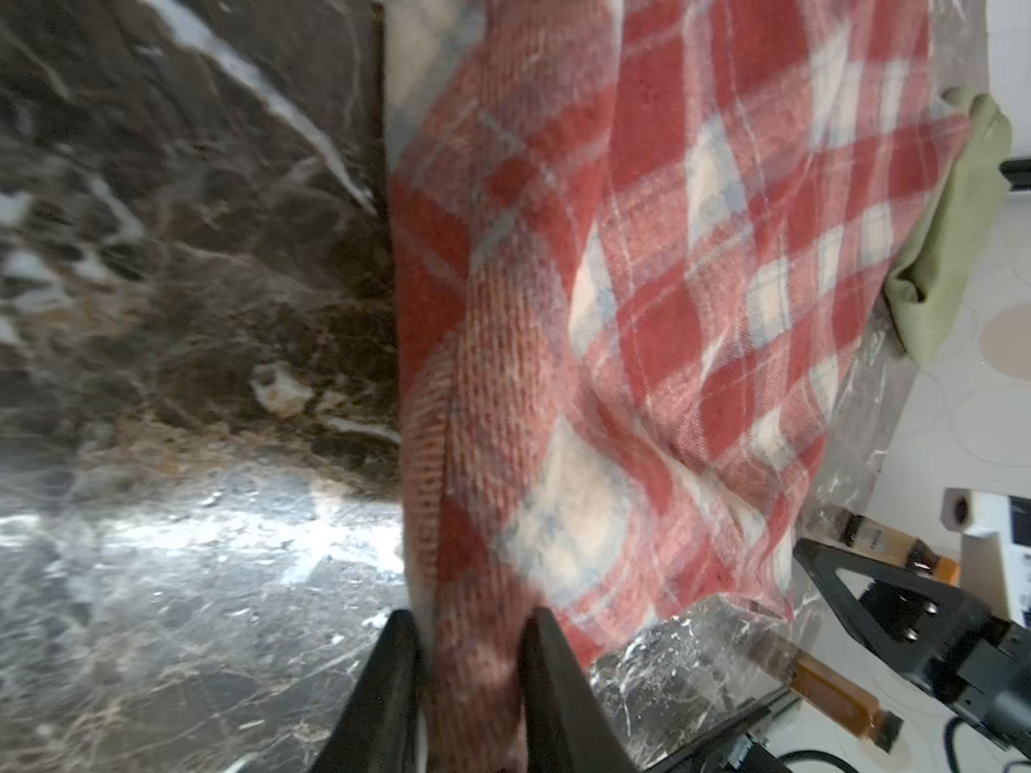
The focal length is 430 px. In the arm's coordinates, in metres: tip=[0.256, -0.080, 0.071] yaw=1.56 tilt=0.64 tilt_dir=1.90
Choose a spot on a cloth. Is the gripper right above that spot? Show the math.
Cloth: at (666, 172)
Going straight down, the gripper lands at: (354, 501)
Offset right in the picture ≈ 0.127 m
Offset up in the picture ≈ 0.105 m
Picture right, in the arm's axes = (cos(yaw), sin(yaw)) = (cos(1.56), sin(1.56)) = (0.011, 1.000)
Picture up, in the arm's axes = (-sin(yaw), cos(yaw)) = (-1.000, 0.011)
Move = offset right × picture right + offset up × picture up = 0.127 × (0.011, 1.000) + 0.105 × (-1.000, 0.011) = (-0.104, 0.128) m
Target = tip + move = (0.256, -0.080) + (-0.104, 0.128) = (0.152, 0.048) m
Distance to move = √((-0.104)² + 0.128²) = 0.165 m
Lined up (within 0.02 m)? 0.165 ≥ 0.02, so no
